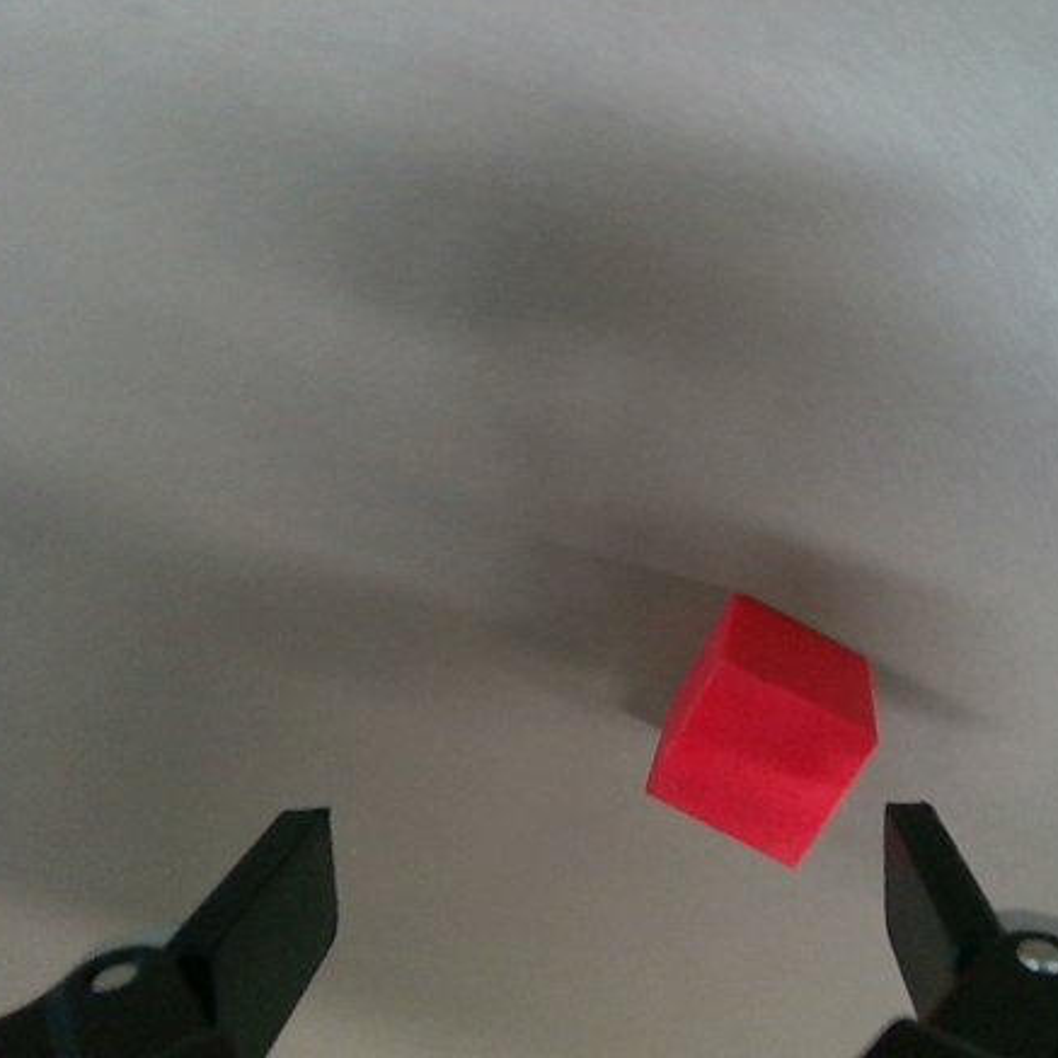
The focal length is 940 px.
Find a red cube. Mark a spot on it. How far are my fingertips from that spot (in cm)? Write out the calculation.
Where the fingertips would meet: at (610, 821), depth ≈ 16.4 cm
Red cube: at (771, 725), depth ≈ 18.3 cm
Ahead = object depth − fingertip depth = 18.3 − 16.4 = 1.9 cm
Right of the fingertips ≈ 3.0 cm
Down from the fingertips ≈ -1.2 cm
Total distance = √(ahead² + right² + down²) = √(1.9² + 3.0² + (-1.2)²) = 3.7 cm
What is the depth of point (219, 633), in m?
0.233
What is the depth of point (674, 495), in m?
0.205
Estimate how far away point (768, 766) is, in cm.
18.5
